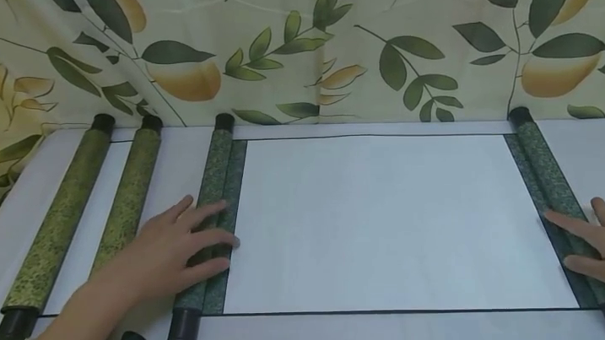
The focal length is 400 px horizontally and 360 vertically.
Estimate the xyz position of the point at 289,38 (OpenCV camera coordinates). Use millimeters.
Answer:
(-17, -203, 545)

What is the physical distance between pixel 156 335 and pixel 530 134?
1.929 ft

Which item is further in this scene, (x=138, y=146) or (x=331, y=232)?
(x=138, y=146)

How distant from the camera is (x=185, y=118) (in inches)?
27.07

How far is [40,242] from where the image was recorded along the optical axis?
0.545 meters

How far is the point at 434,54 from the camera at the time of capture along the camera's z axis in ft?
1.799

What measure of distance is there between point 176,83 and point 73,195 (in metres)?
0.228

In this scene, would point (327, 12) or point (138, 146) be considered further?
point (138, 146)

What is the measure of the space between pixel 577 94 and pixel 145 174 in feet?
2.263

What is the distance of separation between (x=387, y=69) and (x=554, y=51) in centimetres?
23.4

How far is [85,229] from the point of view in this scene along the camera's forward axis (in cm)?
57.8

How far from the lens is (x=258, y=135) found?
0.681 meters

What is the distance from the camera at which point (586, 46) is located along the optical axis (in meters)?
0.525

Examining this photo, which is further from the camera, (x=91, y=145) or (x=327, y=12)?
(x=91, y=145)

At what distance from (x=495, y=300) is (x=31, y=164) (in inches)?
28.06

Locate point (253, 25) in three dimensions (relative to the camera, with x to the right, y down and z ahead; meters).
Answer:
(-0.065, -0.214, 0.526)

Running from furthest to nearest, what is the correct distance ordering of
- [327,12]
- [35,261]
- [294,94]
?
[294,94]
[35,261]
[327,12]

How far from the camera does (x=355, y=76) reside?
0.594 meters

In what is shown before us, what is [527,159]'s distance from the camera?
60.3 cm

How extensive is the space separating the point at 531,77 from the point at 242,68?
43.2 centimetres

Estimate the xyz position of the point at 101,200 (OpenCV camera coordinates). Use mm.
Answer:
(-286, 45, 602)

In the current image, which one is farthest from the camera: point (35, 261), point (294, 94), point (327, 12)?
point (294, 94)

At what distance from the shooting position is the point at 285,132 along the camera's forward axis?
2.239ft
